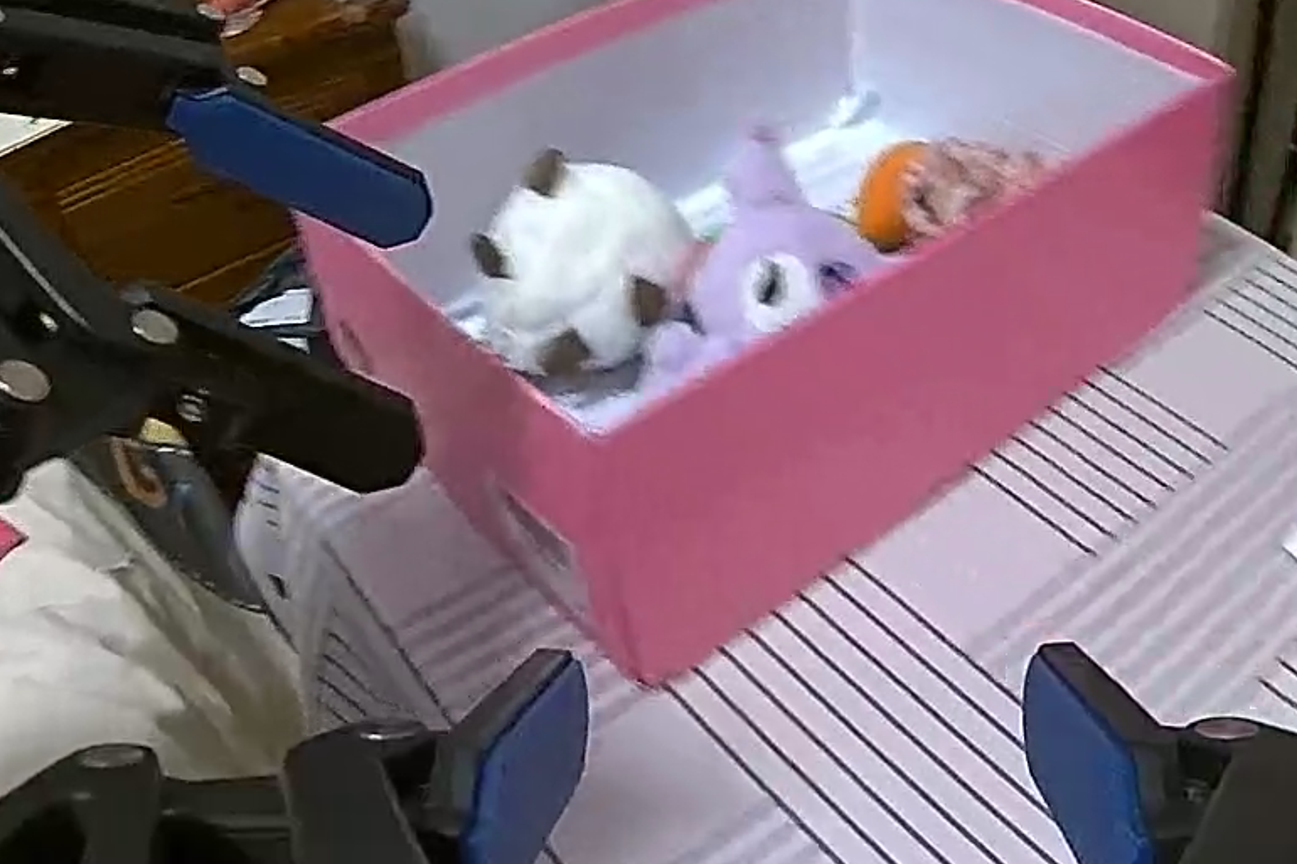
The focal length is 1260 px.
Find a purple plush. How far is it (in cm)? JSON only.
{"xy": [785, 256], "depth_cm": 39.9}
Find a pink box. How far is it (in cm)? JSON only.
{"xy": [672, 522], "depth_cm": 33.6}
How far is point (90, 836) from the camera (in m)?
0.076
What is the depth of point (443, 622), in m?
0.394
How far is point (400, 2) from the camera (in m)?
1.162
